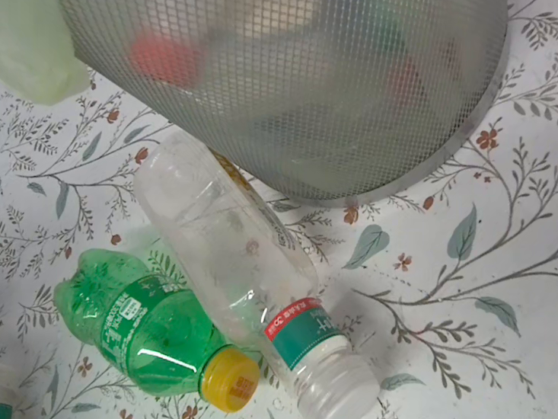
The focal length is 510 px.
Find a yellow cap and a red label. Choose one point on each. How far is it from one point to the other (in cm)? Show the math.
Yellow cap: at (230, 376), depth ≈ 28.1 cm
Red label: at (301, 306), depth ≈ 27.6 cm
Offset in the image plane ≈ 5.4 cm
Depth offset = 28.1 - 27.6 = 0.5 cm
Total distance = sqrt(offset in the image plane^2 + depth offset^2) = sqrt(5.4^2 + 0.5^2) = 5.4 cm
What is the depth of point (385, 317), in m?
0.300
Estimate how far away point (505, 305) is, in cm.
27.3
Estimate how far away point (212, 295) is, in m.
0.285
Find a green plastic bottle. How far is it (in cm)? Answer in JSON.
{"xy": [144, 319], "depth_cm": 30.0}
